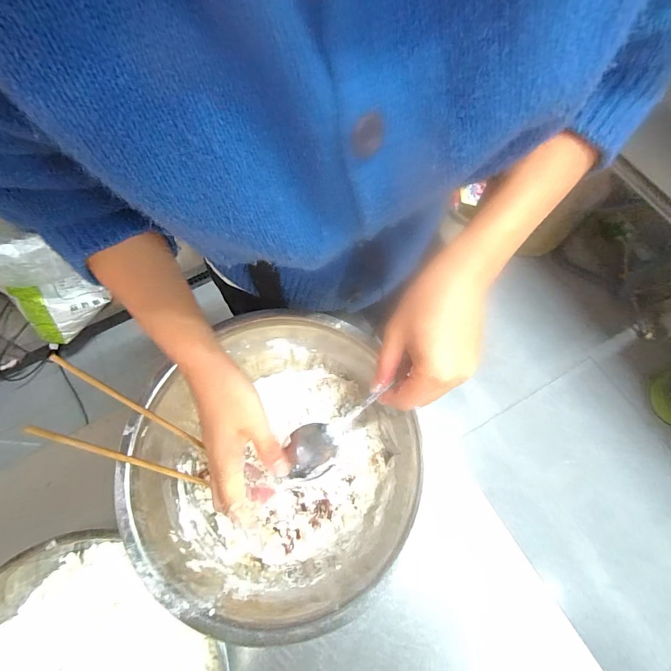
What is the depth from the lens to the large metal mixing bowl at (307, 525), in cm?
35.3
